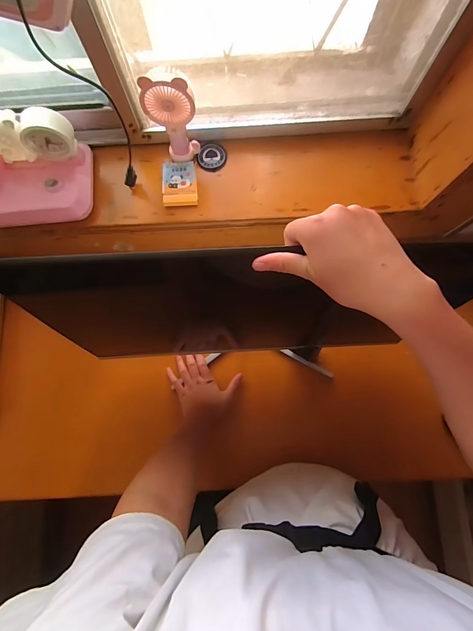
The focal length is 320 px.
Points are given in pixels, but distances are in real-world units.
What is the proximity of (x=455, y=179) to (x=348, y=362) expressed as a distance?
0.35 metres

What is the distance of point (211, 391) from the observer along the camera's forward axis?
2.038ft

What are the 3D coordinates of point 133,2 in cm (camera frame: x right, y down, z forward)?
(-25.1, -76.3, 78.2)

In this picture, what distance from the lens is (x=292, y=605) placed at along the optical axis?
0.704 ft

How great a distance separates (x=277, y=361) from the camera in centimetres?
66.3

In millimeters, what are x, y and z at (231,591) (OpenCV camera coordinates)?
(-4, 187, 217)

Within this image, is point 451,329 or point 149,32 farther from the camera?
point 149,32

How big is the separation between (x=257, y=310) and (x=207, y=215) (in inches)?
8.34

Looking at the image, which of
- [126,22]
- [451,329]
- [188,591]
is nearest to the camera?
[188,591]

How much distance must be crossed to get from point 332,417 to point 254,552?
44.2cm

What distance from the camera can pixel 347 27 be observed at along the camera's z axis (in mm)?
739

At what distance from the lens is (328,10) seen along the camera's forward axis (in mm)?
643

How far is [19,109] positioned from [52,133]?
0.07 meters

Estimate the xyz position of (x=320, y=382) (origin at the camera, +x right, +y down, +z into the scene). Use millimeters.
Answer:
(172, 137, 657)

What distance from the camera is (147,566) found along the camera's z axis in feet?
0.84

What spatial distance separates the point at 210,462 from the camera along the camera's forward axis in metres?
0.61

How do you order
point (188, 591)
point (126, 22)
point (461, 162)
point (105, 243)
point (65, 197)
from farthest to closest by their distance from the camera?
point (126, 22)
point (105, 243)
point (65, 197)
point (461, 162)
point (188, 591)

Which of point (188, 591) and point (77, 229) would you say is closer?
point (188, 591)

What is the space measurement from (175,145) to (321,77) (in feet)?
1.31

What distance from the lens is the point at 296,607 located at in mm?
214

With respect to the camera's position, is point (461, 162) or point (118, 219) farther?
point (118, 219)

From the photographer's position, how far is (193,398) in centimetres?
61.7

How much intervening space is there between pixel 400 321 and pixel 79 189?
0.58 m
